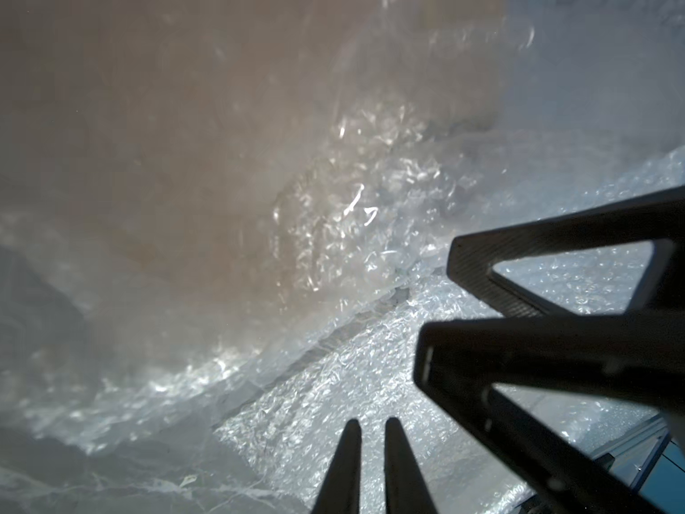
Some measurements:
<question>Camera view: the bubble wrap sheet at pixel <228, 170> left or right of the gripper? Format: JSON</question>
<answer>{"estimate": "left"}</answer>
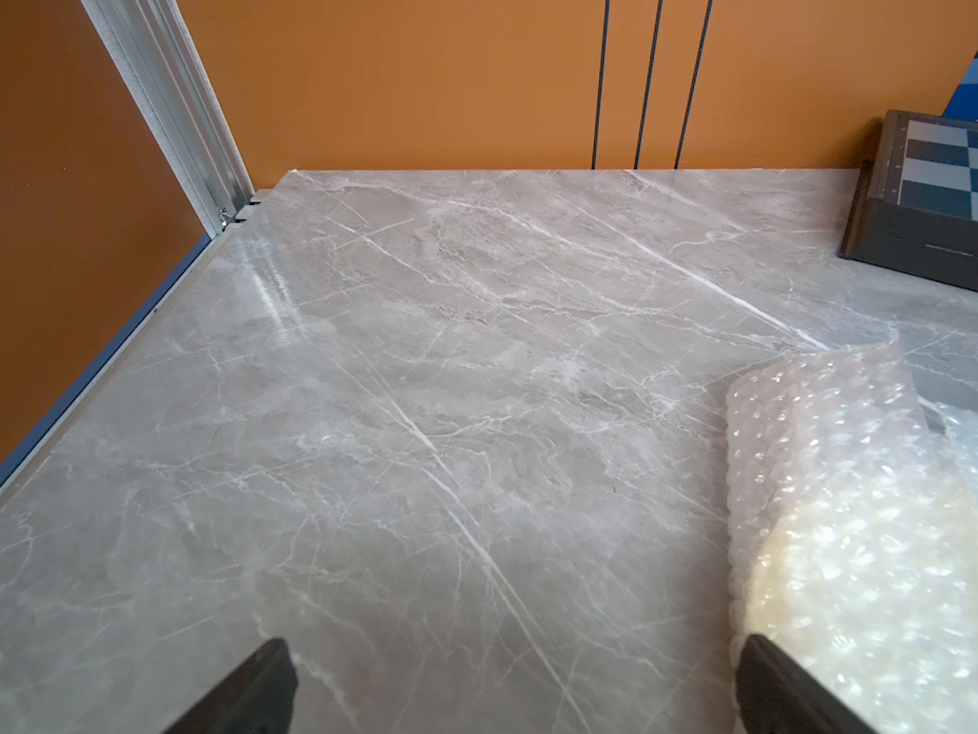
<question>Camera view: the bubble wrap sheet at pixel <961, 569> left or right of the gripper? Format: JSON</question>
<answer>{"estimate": "right"}</answer>
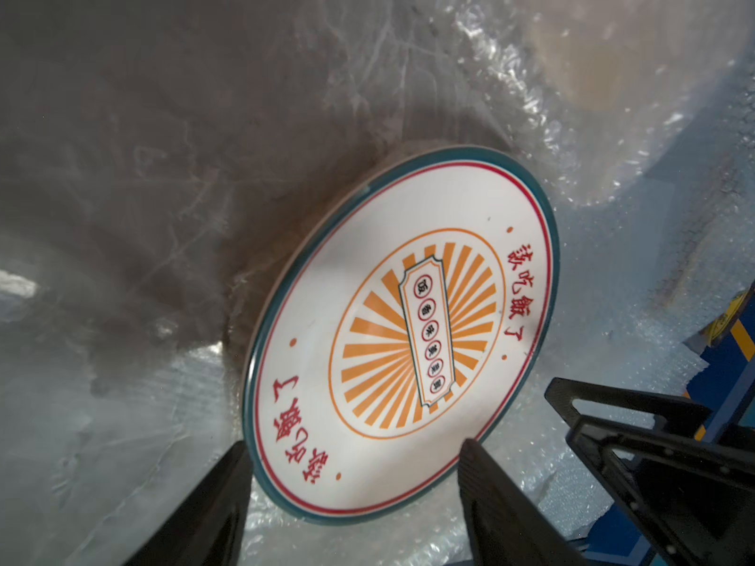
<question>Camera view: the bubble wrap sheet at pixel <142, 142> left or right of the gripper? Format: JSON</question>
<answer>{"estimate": "left"}</answer>
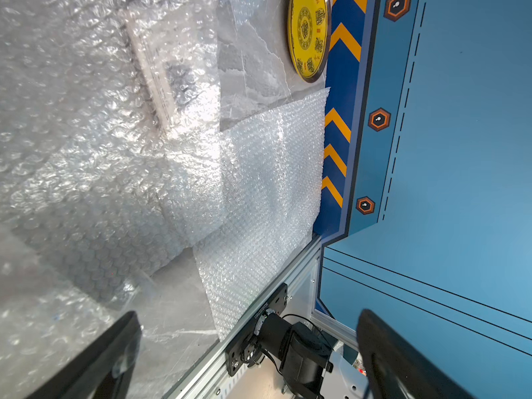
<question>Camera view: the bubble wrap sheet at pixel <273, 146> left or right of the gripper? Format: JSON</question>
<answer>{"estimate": "right"}</answer>
